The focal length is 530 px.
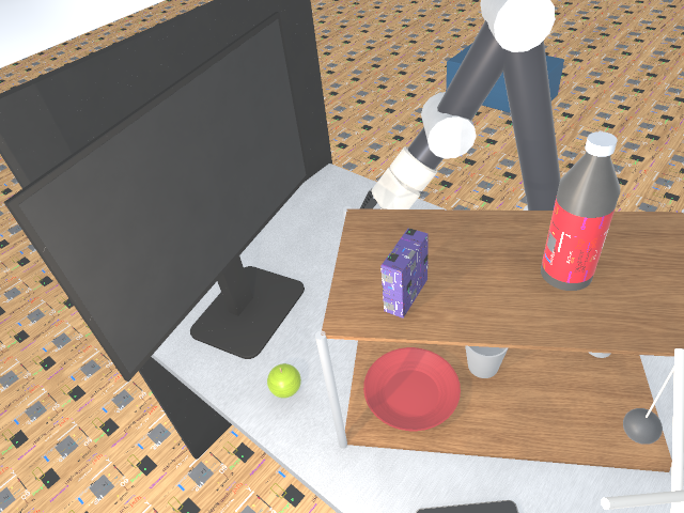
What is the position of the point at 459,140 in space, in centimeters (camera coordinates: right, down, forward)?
(18.9, -18.7, 86.1)

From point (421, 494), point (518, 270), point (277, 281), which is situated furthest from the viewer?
point (277, 281)

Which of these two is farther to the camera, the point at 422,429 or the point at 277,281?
the point at 277,281

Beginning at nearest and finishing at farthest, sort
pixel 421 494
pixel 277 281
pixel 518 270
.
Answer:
1. pixel 518 270
2. pixel 421 494
3. pixel 277 281

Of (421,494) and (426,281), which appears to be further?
(421,494)

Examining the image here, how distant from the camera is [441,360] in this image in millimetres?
966

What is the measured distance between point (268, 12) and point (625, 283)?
885 mm

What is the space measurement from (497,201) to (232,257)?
1562 millimetres

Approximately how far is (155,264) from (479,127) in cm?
223.8

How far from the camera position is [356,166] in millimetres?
2595

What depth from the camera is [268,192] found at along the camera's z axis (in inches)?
42.72

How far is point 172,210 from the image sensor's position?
848 mm

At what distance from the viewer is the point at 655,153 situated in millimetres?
2427

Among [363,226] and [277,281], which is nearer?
[363,226]

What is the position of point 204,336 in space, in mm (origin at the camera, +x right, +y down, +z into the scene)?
(-280, 162, 1089)

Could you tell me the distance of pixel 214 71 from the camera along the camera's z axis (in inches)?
33.59

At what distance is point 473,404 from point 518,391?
83 millimetres

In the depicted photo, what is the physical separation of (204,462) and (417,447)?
0.92 meters

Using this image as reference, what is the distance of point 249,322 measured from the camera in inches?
43.46

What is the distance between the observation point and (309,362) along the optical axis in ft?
3.37

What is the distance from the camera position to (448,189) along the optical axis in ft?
7.84

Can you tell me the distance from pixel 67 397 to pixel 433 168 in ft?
5.00

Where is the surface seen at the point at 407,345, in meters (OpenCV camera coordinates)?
(0.126, 0.171, 1.025)
